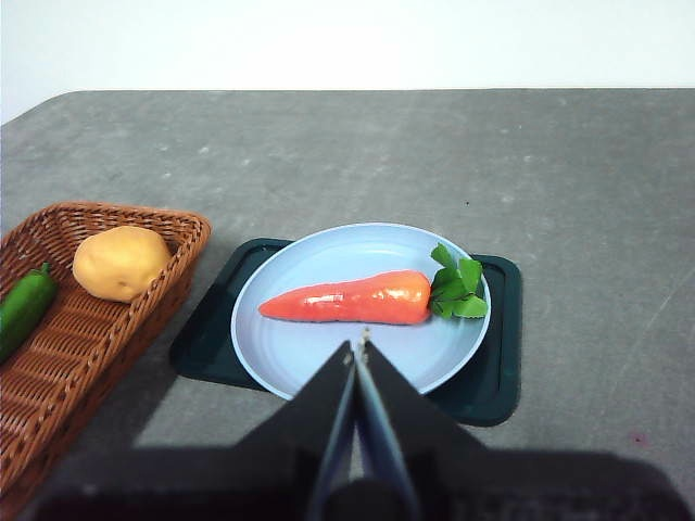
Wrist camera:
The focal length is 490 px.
<question>Can you tell me which is farther away, the surface at (666, 25) or the surface at (644, 365)?</question>
<answer>surface at (666, 25)</answer>
<question>Which one is closer to the lens, the surface at (250, 194) or the carrot located at (348, 300), in this image?</question>
<answer>carrot located at (348, 300)</answer>
<question>Let me check the distance from the surface at (7, 329) to the carrot located at (348, 300). I need it in m.</question>
<answer>0.27</answer>
<question>At what distance from the camera does the surface at (556, 455) appear? I need it in m.</question>
<answer>0.06</answer>
<question>In the actual world, the surface at (250, 194) is how far from the surface at (666, 25)? I need it in m.</question>
<answer>0.55</answer>
<question>Which one is less deep in the scene, the surface at (266, 94) or the surface at (7, 329)?</question>
<answer>surface at (7, 329)</answer>
<question>Estimate the real-world distance between the surface at (266, 94) and the surface at (113, 379). I need it in m.</question>
<answer>0.56</answer>
